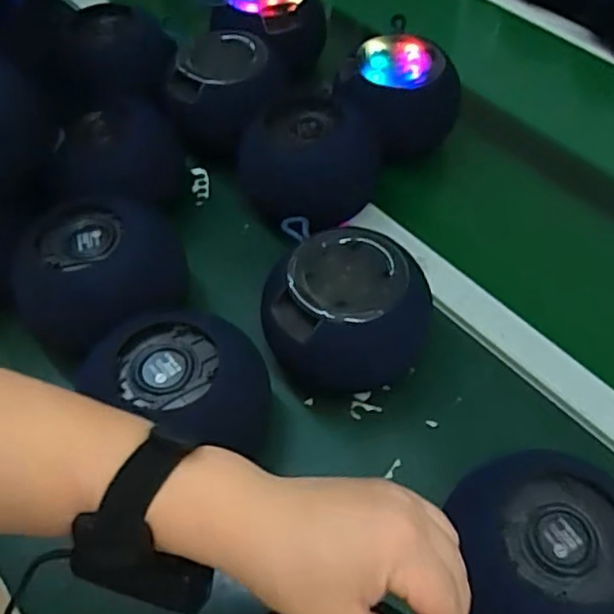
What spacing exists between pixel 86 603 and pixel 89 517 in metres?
0.186

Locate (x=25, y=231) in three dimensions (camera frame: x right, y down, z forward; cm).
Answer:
(-22.8, -6.1, 53.5)

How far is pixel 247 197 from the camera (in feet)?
2.114

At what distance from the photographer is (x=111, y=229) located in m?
0.531

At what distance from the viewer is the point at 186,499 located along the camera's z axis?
0.280 m

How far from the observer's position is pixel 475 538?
0.371 metres

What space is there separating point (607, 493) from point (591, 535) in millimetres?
29

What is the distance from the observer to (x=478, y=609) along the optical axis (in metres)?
0.370

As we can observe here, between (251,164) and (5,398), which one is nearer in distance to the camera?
(5,398)

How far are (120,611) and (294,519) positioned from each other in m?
0.228

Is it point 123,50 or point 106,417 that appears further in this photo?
point 123,50

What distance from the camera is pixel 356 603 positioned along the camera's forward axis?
0.887 ft

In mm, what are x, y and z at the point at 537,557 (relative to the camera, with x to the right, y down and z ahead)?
(132, 143, 355)

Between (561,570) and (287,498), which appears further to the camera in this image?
(561,570)

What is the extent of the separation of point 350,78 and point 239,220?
0.601ft

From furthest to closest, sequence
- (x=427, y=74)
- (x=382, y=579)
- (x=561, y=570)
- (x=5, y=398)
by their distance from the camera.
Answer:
(x=427, y=74), (x=561, y=570), (x=5, y=398), (x=382, y=579)

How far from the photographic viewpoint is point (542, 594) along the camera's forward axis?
13.61 inches

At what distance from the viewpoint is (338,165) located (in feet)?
2.033

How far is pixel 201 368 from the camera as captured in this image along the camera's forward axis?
44.3 centimetres

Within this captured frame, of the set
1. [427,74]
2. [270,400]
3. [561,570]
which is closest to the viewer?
[561,570]

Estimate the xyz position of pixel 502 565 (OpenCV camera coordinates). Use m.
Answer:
(0.112, 0.147, 0.356)

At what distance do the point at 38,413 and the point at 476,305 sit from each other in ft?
1.258

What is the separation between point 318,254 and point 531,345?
0.670 ft
